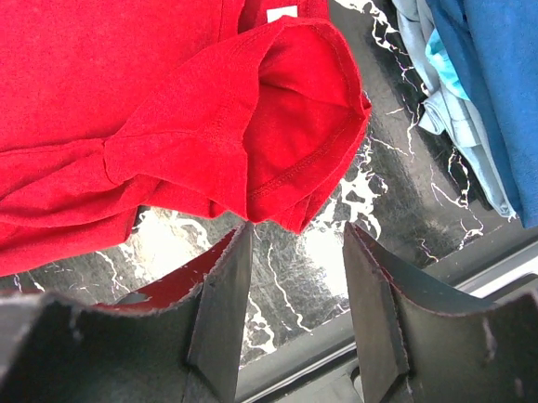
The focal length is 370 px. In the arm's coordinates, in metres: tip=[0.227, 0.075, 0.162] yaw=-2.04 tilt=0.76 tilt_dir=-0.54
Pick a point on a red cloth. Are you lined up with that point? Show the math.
Red cloth: pixel (91, 145)
Where the gripper would land if lowered vertically: (288, 192)
Offset right in the image ≈ -0.141 m
Offset up in the image ≈ 0.037 m
Image right, in the arm's axes = (cos(yaw), sin(yaw)) = (cos(-2.04), sin(-2.04)) = (-0.452, -0.892)
Image up, in the arm's axes = (-sin(yaw), cos(yaw)) = (0.892, -0.452)
Move = offset right × image right + offset up × image up = -0.141 × (-0.452, -0.892) + 0.037 × (0.892, -0.452) = (0.097, 0.109) m
Target = tip + move = (0.227, 0.075) + (0.097, 0.109) = (0.324, 0.184) m
Length of the move = √(0.097² + 0.109²) = 0.146 m
Lined up (within 0.02 m)? 0.146 ≥ 0.02, so no
